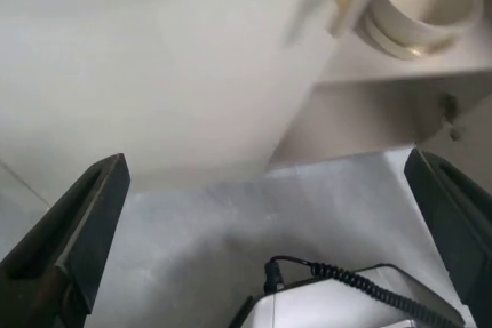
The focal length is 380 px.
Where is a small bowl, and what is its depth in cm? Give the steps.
Location: (427, 8)
Edges: (370, 8), (483, 8)
Apparent size = 483 - 370 = 113 px
Physical size ≈ 13.5 cm
Depth = focal length * physical size / apparent size = 380 * 13.5 / 113 = 45.4 cm
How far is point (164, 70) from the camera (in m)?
0.289
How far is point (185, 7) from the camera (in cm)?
23.2
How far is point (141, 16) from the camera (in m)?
0.229
